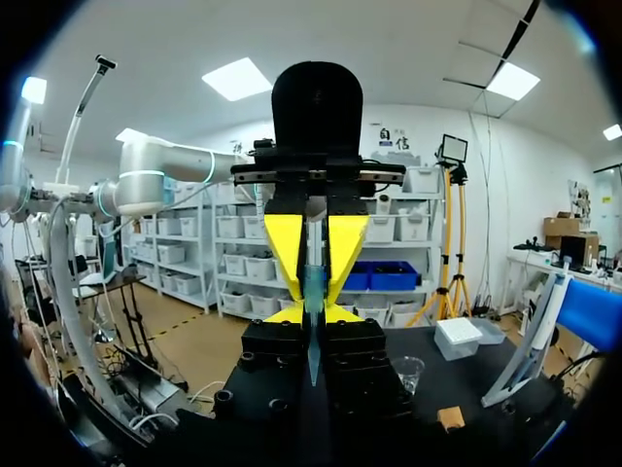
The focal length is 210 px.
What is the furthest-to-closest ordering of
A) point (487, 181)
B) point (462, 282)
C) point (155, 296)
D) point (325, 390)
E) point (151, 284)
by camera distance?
1. point (151, 284)
2. point (155, 296)
3. point (487, 181)
4. point (462, 282)
5. point (325, 390)

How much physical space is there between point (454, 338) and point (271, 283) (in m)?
1.76

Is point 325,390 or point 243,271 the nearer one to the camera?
point 325,390

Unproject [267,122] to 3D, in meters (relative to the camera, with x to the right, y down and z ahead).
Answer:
(-0.657, -1.457, 2.538)

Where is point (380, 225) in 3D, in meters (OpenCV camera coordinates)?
(0.532, -0.015, 1.613)

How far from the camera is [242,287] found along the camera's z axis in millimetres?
2375

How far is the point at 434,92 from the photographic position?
5.574 feet

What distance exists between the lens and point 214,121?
2483 mm

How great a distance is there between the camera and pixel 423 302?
1.89 metres

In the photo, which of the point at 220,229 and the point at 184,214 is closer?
the point at 220,229

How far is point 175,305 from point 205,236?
1.12 meters

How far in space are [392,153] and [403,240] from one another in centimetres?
109.0

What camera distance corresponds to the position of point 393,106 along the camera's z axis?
211.9cm

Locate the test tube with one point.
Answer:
[313,277]

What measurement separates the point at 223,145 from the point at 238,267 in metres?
1.87

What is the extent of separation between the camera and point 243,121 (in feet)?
8.54

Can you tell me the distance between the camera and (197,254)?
2.79 meters

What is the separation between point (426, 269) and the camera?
2.06 meters
